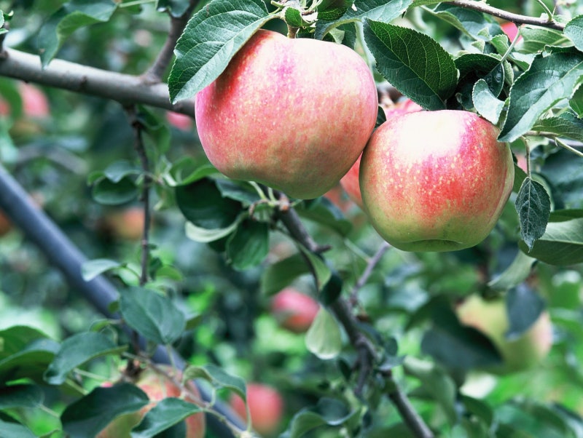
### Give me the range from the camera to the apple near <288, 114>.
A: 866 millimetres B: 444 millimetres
B

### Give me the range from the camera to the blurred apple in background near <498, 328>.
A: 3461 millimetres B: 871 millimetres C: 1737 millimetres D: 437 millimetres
B

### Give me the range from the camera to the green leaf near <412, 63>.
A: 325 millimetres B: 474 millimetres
B

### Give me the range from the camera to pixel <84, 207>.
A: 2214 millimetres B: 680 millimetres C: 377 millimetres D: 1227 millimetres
D

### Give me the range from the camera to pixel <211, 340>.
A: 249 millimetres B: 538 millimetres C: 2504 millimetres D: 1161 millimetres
D

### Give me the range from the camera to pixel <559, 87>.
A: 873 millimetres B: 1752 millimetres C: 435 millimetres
C

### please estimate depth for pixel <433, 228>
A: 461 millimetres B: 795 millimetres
A

